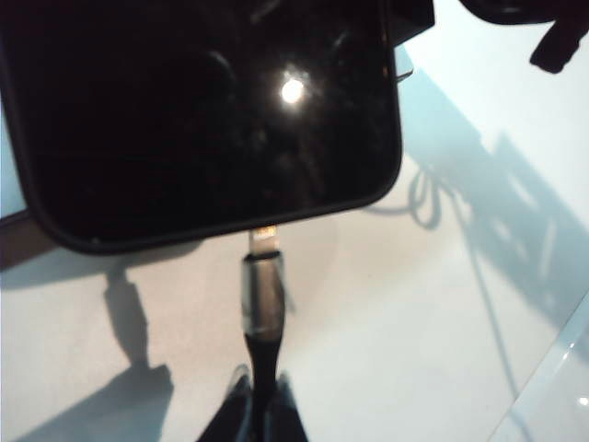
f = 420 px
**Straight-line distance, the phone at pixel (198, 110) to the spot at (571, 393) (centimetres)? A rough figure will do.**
30 centimetres

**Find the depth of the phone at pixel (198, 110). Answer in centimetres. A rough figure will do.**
8 centimetres

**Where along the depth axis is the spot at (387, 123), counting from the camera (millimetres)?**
99 millimetres

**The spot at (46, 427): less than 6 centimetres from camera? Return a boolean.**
False

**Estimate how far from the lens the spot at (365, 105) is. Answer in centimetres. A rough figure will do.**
10 centimetres

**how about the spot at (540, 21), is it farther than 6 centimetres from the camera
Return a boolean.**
True

